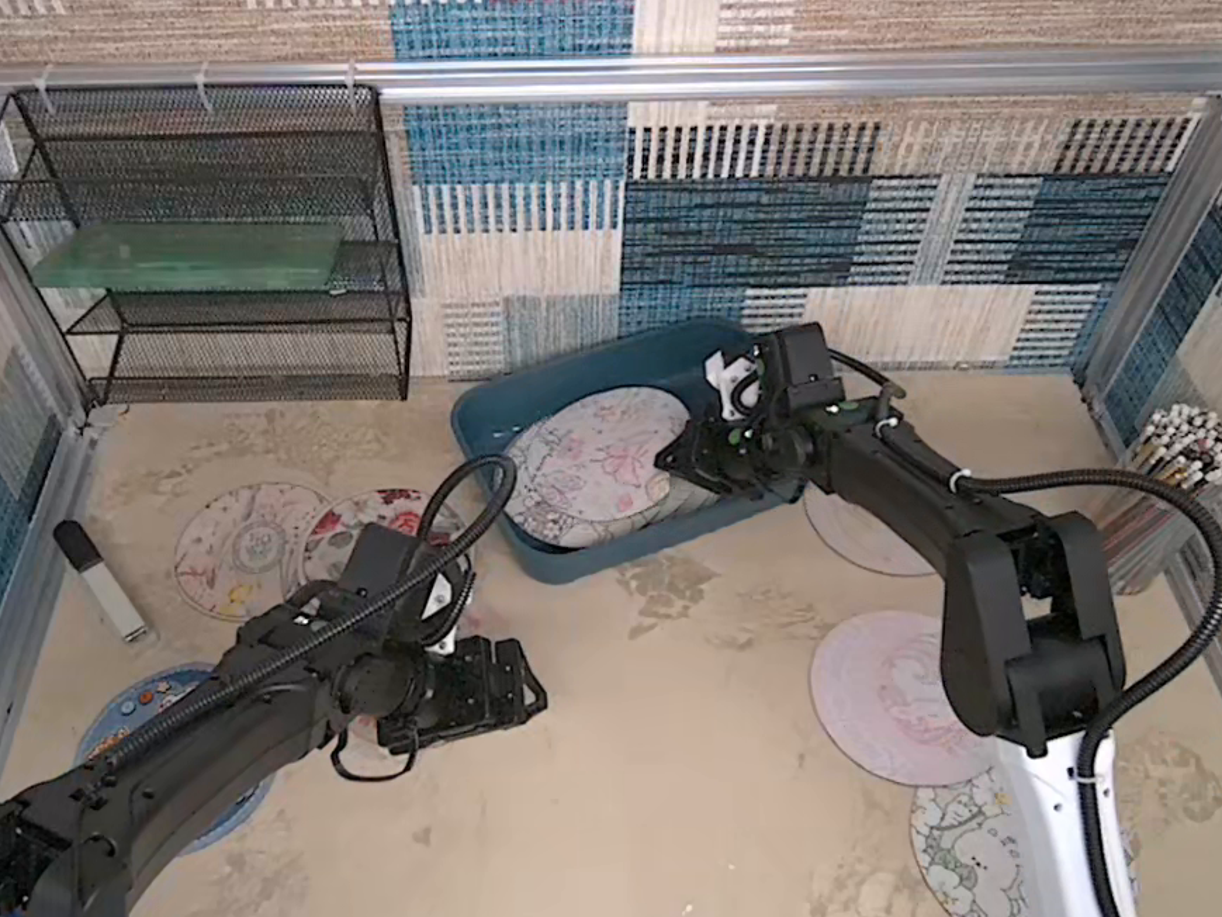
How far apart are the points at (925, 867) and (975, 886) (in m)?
0.040
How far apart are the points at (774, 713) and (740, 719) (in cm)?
3.5
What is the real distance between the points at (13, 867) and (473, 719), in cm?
34.6
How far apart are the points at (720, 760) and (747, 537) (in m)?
0.245
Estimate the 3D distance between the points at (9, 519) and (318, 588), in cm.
60.0
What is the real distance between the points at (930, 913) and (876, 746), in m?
0.145
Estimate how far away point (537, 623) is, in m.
1.034
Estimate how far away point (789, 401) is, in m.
0.892
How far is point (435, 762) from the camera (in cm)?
94.6
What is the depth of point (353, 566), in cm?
70.8
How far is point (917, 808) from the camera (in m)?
0.912
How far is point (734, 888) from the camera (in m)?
0.878
